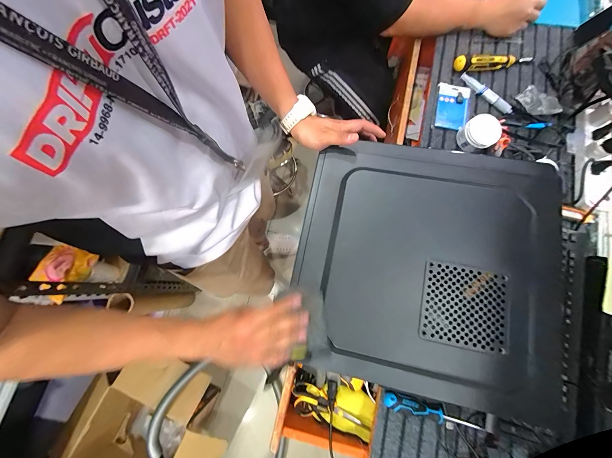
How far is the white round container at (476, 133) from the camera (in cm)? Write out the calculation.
Edges: (456, 133), (502, 133)
Actual size parallel to the image plane ~ 11.1 cm
Size in the image = 502 - 456 = 46 px
Focal length ~ 260 px
Distance from the camera = focal length * actual size / size in the image = 260 * 11.1 / 46 = 62.7 cm
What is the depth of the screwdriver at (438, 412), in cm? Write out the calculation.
Edges: (382, 400), (484, 427)
Actual size parallel to the image plane ~ 21.1 cm
Size in the image = sqrt((484 - 382)**2 + (427 - 400)**2) = 106 px
Distance from the camera = focal length * actual size / size in the image = 260 * 21.1 / 106 = 51.8 cm
